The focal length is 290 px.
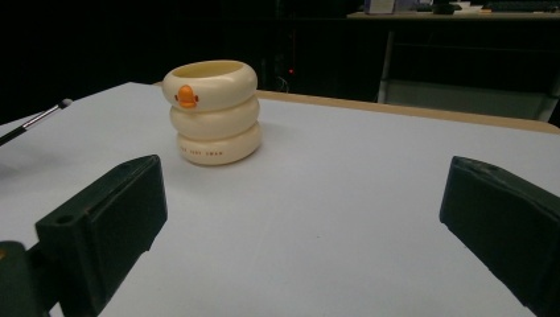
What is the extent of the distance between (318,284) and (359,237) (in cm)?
5.5

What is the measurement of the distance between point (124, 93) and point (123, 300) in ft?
1.67

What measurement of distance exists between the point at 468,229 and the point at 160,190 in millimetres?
90

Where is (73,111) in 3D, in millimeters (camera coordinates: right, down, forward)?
(-365, -83, 504)

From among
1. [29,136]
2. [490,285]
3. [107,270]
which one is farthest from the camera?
[29,136]

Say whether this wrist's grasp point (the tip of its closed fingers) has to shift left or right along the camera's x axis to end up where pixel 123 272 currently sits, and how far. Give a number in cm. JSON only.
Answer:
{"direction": "left", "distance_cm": 4.7}

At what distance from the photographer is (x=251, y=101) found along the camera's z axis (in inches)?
12.41

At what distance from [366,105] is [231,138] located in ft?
1.04

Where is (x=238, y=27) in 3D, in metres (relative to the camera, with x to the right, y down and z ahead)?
(-0.215, -0.685, 1.494)

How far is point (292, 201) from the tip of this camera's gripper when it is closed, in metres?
0.16

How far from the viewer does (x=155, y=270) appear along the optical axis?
20.6cm

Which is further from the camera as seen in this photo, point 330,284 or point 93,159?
point 93,159

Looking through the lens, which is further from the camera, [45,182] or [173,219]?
[45,182]

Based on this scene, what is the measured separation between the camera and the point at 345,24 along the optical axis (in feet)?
3.44

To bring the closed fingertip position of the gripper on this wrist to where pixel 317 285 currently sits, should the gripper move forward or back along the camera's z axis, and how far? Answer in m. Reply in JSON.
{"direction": "forward", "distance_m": 0.076}

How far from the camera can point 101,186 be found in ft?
0.23

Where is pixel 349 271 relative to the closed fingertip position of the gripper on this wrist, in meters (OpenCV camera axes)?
(0.039, 0.071, 0.084)

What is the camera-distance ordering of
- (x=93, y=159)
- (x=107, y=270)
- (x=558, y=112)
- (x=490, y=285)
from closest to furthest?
1. (x=107, y=270)
2. (x=490, y=285)
3. (x=93, y=159)
4. (x=558, y=112)

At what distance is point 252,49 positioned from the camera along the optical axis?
1628 millimetres

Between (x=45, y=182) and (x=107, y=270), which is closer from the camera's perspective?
(x=107, y=270)

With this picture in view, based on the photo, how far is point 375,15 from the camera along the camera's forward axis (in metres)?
1.12

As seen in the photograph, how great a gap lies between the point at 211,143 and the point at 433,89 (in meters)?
1.56

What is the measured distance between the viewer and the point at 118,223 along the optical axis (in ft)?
0.22

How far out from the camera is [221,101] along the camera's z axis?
283 millimetres

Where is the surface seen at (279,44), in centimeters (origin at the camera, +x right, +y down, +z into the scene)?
(-0.2, -78.9, 198.4)

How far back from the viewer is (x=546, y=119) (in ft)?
4.40

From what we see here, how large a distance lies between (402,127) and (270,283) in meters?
0.29
